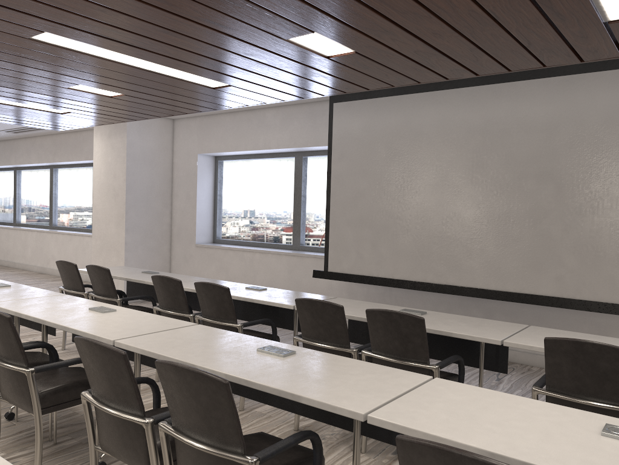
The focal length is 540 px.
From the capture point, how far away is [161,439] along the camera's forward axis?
208 centimetres

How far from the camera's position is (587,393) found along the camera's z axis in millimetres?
2507

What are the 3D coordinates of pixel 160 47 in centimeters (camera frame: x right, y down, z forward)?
(-92, -114, 331)

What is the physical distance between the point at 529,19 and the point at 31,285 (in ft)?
31.4

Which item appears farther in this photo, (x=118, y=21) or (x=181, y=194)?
(x=181, y=194)

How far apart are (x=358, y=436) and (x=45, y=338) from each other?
2.63 metres

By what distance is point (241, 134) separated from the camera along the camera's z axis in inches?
310

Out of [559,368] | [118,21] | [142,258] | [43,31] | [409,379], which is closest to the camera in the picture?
[409,379]

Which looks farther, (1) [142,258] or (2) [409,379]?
(1) [142,258]

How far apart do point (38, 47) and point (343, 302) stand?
2.73 m

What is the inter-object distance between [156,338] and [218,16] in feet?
5.61

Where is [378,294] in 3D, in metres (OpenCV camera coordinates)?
(0.84, 0.75, 6.51)

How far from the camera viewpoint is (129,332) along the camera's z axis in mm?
2965

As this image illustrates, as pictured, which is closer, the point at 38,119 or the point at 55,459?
the point at 55,459

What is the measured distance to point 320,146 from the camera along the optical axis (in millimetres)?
7054

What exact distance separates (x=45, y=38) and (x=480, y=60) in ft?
8.77

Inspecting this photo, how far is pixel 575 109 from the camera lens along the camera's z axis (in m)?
4.60

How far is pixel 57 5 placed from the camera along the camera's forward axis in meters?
2.67

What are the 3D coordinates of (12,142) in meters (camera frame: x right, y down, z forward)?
(-6.80, -2.06, 12.26)

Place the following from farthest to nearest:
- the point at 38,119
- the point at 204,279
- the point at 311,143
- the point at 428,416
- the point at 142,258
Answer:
the point at 142,258 → the point at 311,143 → the point at 38,119 → the point at 204,279 → the point at 428,416

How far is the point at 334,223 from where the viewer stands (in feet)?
20.1

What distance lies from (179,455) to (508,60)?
2.90 metres

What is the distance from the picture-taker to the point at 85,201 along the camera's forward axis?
11.2 meters
